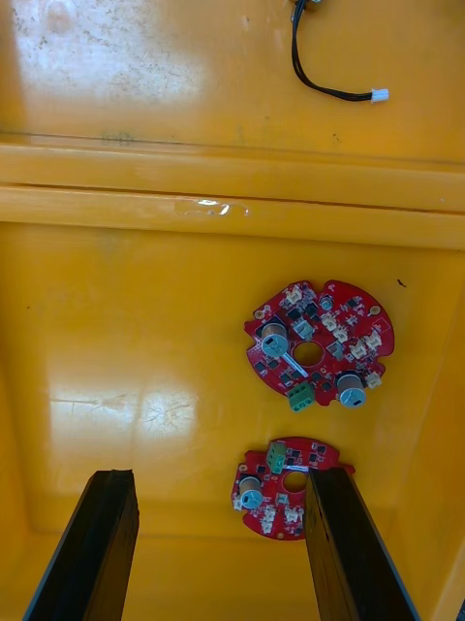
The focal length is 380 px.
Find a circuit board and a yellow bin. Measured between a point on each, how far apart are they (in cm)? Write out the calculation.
Circuit board: pixel (281, 514), depth ≈ 29.2 cm
Yellow bin: pixel (142, 190), depth ≈ 15.5 cm
Difference across the image ≈ 22.4 cm
Depth difference = 29.2 − 15.5 = 13.7 cm
Distance = √(difference across the image² + depth difference²) = √(22.4² + 13.7²) = 26.3 cm
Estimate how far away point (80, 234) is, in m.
0.225
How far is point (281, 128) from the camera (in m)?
0.205
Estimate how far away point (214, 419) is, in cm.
27.6
